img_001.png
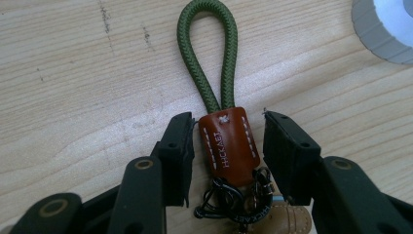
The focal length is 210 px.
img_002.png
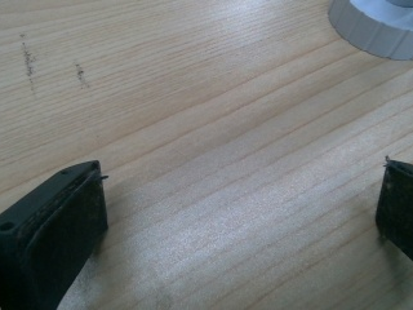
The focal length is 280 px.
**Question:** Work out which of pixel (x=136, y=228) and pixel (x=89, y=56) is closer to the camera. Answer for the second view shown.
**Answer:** Pixel (x=136, y=228) is closest.

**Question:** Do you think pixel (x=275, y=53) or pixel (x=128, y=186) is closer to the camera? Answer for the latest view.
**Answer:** Pixel (x=128, y=186) is closer to the camera.

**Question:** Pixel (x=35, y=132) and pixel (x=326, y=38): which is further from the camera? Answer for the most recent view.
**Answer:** That would be pixel (x=326, y=38).

